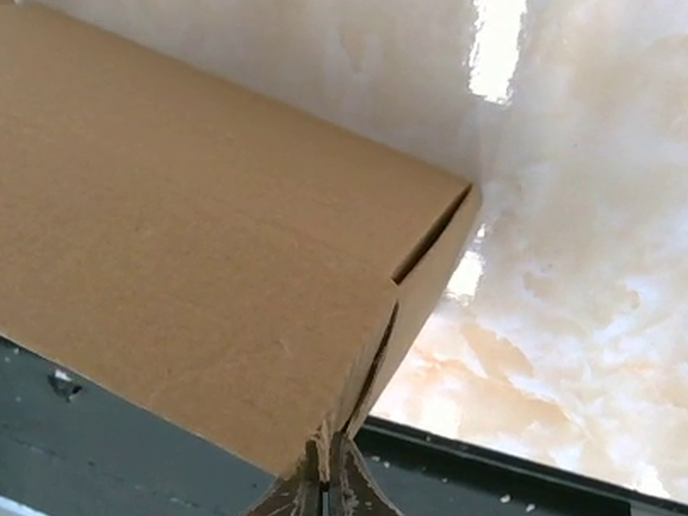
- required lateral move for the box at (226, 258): left
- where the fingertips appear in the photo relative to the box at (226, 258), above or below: below
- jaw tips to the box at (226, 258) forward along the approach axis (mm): 32
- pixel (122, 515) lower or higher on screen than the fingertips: lower
